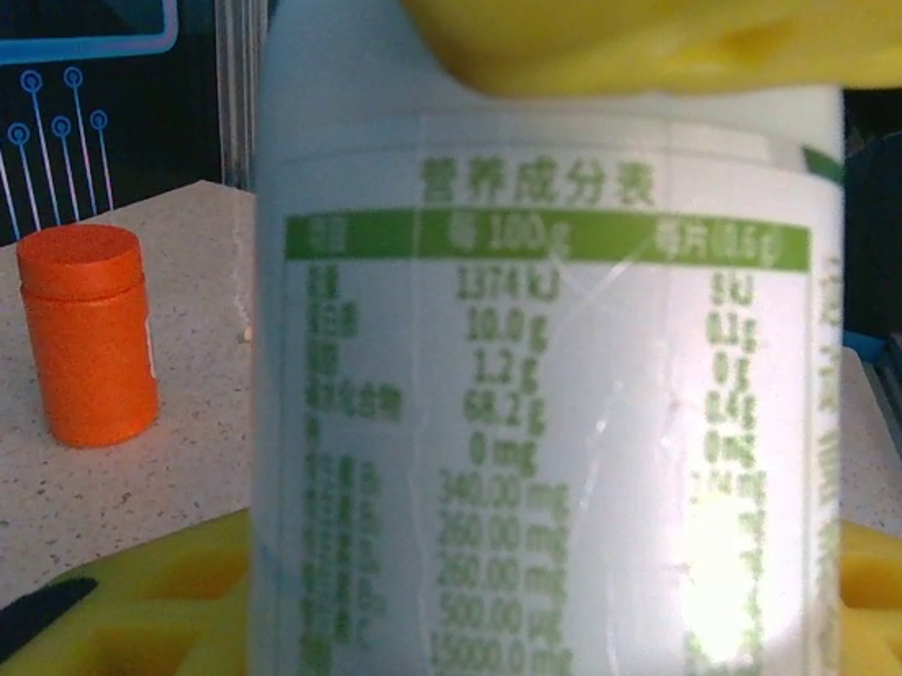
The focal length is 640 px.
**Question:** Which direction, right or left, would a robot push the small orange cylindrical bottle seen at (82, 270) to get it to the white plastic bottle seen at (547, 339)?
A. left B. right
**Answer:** B. right

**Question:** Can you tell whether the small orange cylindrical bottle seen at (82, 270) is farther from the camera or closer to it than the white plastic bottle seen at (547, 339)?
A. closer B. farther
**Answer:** B. farther

